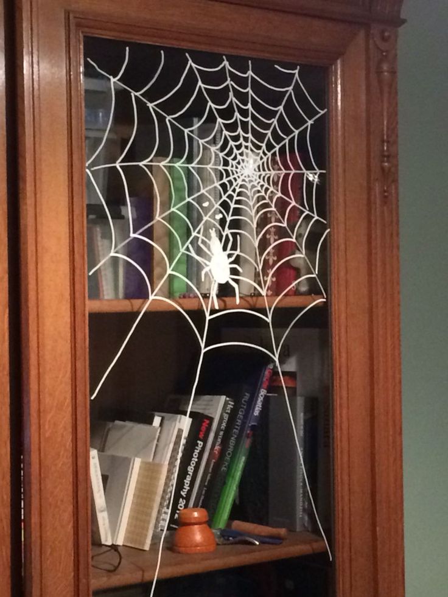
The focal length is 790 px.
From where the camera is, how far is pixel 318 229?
3.98 feet

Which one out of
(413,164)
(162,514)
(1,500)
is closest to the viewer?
(1,500)

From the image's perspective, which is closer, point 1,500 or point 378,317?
point 1,500

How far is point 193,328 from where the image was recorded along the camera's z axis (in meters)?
1.13

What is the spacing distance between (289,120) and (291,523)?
611 millimetres

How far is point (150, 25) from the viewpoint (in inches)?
42.1

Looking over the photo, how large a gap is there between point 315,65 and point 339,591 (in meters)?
0.79

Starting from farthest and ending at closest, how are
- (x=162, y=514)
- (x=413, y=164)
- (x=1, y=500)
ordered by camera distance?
(x=413, y=164) > (x=162, y=514) > (x=1, y=500)

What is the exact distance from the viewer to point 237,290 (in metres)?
1.16

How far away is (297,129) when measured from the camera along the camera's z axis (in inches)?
47.3

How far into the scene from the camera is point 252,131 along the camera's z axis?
1179 millimetres

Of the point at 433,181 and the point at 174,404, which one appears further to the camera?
the point at 433,181

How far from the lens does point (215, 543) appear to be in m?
1.16

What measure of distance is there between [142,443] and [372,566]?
409mm

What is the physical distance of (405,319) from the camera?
155 cm

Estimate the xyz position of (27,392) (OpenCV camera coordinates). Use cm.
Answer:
(-24, 12, 99)

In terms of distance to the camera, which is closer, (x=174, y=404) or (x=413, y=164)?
(x=174, y=404)

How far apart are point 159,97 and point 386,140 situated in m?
0.37

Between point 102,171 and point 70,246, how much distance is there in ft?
0.38

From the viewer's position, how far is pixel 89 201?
1.04m

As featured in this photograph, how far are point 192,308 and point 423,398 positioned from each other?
65 cm

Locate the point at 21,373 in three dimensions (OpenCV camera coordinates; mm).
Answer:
(-255, 94, 997)

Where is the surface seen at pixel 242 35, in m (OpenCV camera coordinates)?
(0.03, -0.38, 1.14)
